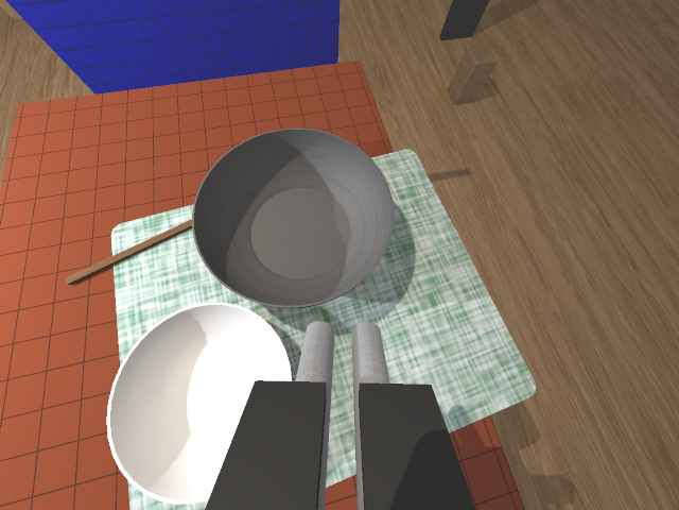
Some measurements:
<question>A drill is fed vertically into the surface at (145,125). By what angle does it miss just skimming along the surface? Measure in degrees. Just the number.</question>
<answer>90</answer>
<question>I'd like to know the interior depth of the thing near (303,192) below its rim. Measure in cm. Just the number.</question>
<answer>6.4</answer>
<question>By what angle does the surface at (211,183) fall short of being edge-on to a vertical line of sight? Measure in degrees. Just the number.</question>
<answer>8</answer>
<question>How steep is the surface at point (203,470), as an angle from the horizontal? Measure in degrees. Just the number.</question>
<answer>40</answer>
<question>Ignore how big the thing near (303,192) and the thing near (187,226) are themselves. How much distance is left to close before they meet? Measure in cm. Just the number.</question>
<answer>4.5</answer>
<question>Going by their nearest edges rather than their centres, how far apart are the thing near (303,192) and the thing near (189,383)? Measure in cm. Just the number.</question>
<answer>1.7</answer>
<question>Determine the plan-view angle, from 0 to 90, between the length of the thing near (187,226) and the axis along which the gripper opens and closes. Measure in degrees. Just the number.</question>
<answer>32</answer>
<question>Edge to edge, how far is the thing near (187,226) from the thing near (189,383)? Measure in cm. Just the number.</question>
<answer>11.2</answer>
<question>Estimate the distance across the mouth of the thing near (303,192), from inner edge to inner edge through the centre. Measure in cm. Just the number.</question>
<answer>21.5</answer>
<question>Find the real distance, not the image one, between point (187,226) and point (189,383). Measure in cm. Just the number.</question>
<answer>19.1</answer>
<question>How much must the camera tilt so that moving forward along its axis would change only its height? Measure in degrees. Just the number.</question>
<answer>19</answer>
